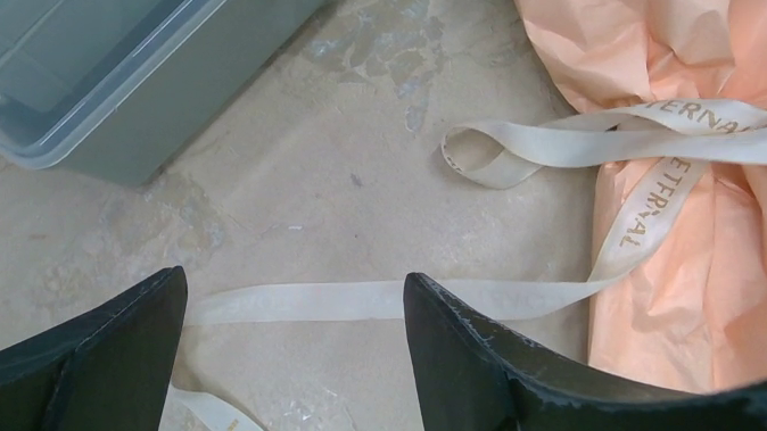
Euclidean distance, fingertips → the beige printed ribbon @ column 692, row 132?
25 centimeters
